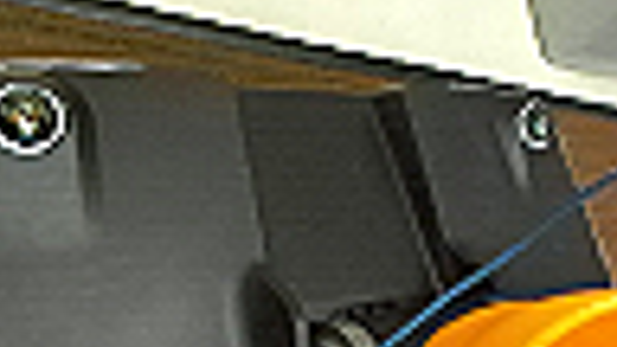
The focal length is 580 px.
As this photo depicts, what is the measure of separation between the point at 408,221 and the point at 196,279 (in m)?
0.247

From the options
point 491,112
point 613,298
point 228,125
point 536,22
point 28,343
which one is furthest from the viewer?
point 536,22

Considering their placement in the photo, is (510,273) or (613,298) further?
(510,273)

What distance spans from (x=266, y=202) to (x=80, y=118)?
17.3 cm

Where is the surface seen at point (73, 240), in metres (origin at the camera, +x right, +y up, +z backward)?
(-0.169, -0.049, -0.426)

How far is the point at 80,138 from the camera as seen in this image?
0.455 m

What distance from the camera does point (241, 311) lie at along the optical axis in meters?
0.444

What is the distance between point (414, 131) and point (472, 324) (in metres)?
0.446

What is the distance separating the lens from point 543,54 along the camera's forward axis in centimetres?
108.3

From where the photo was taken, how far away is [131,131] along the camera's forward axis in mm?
474

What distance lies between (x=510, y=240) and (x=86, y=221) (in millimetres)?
421

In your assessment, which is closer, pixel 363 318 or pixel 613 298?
pixel 613 298

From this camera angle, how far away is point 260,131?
1.885ft

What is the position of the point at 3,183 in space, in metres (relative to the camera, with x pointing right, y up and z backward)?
(-0.216, -0.007, -0.421)

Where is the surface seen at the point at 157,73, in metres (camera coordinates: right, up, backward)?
(-0.128, 0.084, -0.504)

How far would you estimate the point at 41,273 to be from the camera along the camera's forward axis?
411mm

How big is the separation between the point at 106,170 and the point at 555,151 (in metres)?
0.519

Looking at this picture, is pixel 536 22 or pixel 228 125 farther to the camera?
pixel 536 22

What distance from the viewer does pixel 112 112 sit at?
474 mm

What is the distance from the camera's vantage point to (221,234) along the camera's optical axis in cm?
46.5

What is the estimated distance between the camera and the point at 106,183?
1.476 feet

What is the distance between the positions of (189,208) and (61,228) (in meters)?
0.094

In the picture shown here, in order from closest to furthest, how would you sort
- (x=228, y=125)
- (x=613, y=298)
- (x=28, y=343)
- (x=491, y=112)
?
(x=613, y=298) → (x=28, y=343) → (x=228, y=125) → (x=491, y=112)
